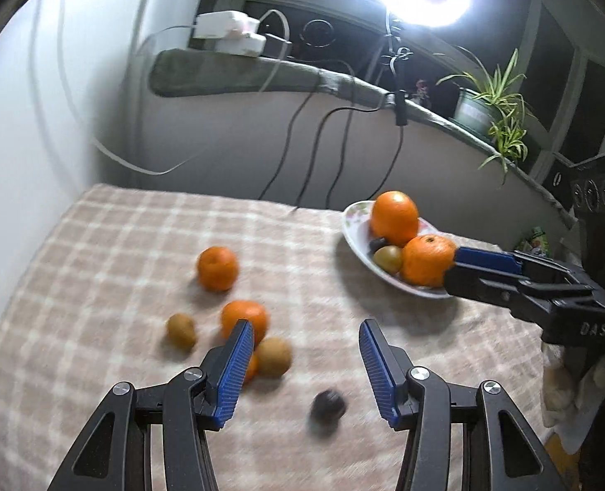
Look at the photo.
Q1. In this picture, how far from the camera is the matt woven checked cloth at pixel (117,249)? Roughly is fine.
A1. 8 inches

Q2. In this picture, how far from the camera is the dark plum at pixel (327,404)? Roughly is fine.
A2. 6 inches

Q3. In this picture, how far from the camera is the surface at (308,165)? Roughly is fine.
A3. 18 inches

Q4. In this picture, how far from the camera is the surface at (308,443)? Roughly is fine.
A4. 5 inches

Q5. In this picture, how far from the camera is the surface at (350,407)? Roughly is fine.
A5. 6 inches

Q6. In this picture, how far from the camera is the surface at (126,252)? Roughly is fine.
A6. 9 inches

